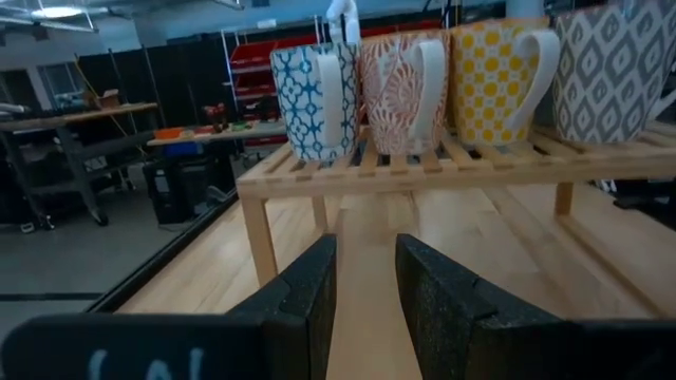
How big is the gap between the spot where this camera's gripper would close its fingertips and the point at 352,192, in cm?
18.5

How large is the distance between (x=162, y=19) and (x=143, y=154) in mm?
2110

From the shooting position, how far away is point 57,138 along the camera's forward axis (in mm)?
3783

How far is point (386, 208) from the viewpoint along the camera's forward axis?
2.045ft

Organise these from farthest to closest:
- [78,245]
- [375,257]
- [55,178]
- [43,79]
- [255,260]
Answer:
[43,79] → [55,178] → [78,245] → [375,257] → [255,260]

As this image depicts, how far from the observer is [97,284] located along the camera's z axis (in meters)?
2.642

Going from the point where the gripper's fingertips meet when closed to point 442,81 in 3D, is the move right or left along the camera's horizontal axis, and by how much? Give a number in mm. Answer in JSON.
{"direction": "right", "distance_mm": 72}

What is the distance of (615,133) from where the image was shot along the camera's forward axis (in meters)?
0.281

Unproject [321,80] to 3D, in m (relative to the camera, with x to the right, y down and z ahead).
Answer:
(-0.016, -0.097, 0.295)

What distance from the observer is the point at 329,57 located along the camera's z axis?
11.40 inches

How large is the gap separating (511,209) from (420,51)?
0.386 m

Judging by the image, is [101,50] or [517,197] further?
[101,50]

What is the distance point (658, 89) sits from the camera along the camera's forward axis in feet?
0.870

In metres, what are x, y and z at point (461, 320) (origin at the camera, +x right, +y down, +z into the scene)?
(0.022, 0.024, 0.063)

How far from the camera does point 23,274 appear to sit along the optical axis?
9.629ft

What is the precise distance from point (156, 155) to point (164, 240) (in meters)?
1.069

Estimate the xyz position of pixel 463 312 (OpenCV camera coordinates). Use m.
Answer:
(0.022, 0.022, 0.062)

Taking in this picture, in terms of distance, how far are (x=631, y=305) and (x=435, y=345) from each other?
0.372 metres

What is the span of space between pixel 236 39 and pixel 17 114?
2.756 m

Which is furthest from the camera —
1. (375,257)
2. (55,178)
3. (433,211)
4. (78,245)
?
(55,178)

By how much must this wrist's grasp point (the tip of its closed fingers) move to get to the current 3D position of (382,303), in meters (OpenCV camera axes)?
(0.036, 0.103, 0.266)

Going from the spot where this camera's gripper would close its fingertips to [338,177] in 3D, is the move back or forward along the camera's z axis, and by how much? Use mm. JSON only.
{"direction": "forward", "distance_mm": 182}

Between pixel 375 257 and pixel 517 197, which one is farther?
pixel 517 197

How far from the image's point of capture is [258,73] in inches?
199.19

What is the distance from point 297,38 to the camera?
5019mm

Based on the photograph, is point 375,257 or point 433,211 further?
point 433,211

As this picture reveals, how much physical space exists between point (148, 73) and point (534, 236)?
18.690 feet
